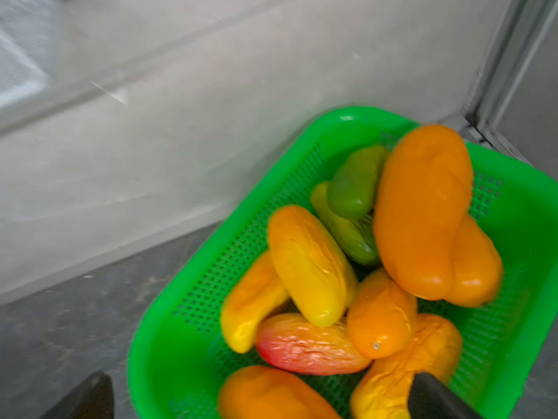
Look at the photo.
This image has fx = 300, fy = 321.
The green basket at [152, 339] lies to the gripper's left.
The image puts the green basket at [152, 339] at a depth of 29.4 cm.
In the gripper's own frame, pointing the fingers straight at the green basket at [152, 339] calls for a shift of 11.1 cm left and 14.7 cm down.
